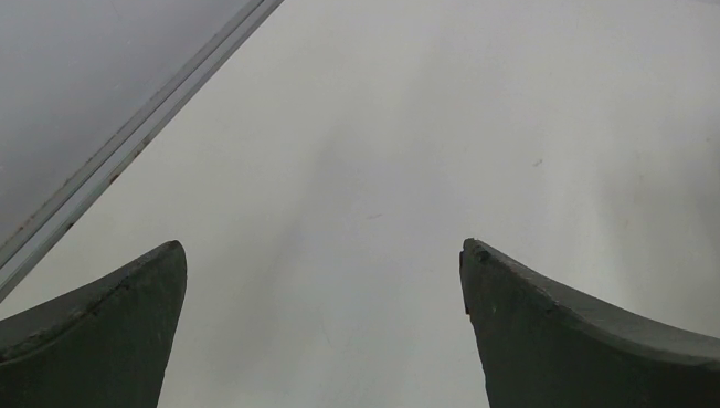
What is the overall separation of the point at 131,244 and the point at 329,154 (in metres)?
0.131

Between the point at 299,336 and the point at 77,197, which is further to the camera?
the point at 77,197

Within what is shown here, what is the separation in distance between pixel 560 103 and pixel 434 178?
0.396ft

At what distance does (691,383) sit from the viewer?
62 mm

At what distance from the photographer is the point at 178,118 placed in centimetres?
32.0

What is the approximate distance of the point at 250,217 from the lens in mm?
276

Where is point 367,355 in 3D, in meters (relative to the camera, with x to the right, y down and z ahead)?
(0.003, 0.074, 0.233)

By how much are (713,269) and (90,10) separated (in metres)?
0.404

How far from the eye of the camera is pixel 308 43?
37.5 cm

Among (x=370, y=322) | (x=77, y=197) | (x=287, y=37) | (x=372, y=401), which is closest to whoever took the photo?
(x=372, y=401)

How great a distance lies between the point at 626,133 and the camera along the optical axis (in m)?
0.333

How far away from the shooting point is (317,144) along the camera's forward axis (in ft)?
1.026

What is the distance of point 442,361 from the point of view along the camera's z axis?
234 millimetres

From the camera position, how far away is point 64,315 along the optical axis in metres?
0.082

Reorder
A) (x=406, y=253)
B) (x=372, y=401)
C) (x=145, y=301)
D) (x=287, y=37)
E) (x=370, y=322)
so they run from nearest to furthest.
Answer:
(x=145, y=301), (x=372, y=401), (x=370, y=322), (x=406, y=253), (x=287, y=37)

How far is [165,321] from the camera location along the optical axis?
125mm

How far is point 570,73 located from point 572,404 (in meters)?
0.331

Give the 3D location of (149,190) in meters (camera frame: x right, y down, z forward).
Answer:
(-0.130, -0.008, 0.283)

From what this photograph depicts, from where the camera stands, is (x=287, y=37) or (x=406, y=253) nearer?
(x=406, y=253)

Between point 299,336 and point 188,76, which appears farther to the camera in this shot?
point 188,76

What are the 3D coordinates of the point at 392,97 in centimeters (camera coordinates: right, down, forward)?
(2.3, -7.6, 34.2)

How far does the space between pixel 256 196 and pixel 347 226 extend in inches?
2.30

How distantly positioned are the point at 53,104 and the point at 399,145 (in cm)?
22.8
